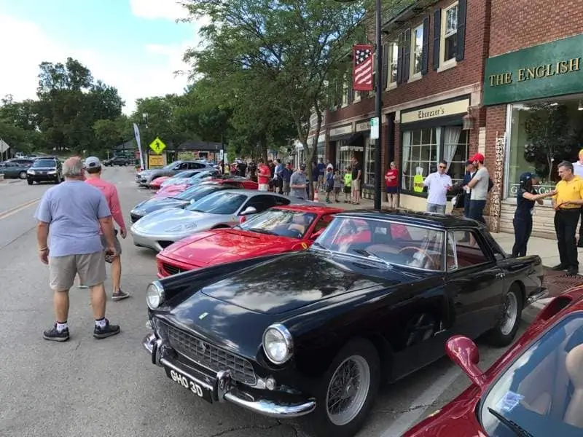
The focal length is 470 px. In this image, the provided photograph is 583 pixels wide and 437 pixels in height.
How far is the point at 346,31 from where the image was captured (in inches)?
577

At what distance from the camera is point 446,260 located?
410cm

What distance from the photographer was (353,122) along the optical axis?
75.0ft

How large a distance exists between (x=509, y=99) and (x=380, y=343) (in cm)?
1034

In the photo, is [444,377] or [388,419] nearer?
[388,419]

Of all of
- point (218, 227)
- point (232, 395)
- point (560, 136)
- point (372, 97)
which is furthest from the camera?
point (372, 97)

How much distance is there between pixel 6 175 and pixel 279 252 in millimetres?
39961

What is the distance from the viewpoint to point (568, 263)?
7.57 meters

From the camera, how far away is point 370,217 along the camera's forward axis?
4.65 metres

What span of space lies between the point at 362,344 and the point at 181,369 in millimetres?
1211

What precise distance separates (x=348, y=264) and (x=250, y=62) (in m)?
12.5

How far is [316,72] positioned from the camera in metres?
15.3

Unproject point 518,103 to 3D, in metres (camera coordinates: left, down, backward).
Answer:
(-5.55, -2.83, -11.61)

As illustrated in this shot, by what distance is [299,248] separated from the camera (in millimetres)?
5930

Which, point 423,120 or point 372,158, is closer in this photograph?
point 423,120

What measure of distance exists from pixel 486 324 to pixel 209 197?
243 inches

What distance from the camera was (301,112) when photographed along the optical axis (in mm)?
16734

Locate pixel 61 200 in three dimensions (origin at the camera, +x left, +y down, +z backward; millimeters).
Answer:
(2145, -167, -4426)

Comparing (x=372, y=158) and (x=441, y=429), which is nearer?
(x=441, y=429)

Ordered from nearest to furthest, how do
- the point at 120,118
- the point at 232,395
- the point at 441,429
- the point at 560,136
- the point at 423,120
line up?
the point at 441,429 < the point at 232,395 < the point at 560,136 < the point at 423,120 < the point at 120,118

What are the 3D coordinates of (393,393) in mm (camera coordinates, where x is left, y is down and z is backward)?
(-800, 1379, -3732)

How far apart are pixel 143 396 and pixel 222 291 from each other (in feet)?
3.24

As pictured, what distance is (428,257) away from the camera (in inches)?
162
